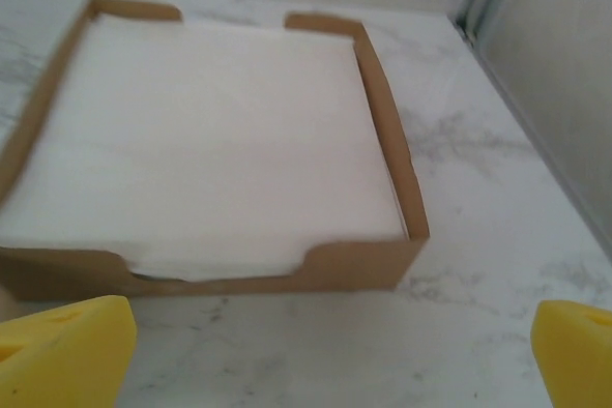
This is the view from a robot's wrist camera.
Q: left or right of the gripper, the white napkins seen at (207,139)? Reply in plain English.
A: Should be left.
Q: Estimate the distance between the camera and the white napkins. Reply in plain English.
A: About 24.2 centimeters.
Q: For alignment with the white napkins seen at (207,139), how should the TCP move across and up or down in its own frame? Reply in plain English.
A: Move 7.5 centimeters to the left and 2.1 centimeters down.
